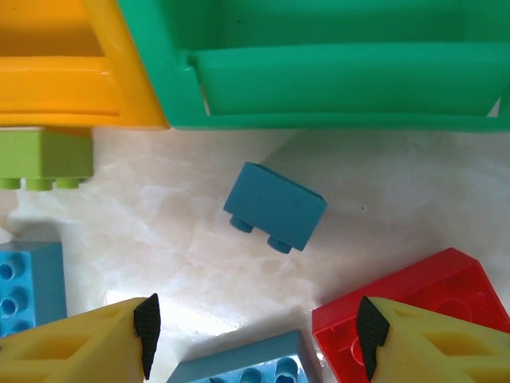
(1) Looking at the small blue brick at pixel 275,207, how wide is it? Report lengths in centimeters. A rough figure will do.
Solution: 2 centimeters
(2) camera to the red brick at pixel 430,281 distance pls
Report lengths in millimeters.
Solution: 109 millimeters
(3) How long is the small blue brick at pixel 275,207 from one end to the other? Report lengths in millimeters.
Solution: 31 millimeters
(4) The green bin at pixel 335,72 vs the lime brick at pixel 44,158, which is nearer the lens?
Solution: The green bin
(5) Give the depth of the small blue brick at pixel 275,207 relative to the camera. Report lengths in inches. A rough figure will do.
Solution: 4 inches
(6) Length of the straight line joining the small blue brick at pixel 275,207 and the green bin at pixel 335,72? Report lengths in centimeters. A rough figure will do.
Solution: 5 centimeters
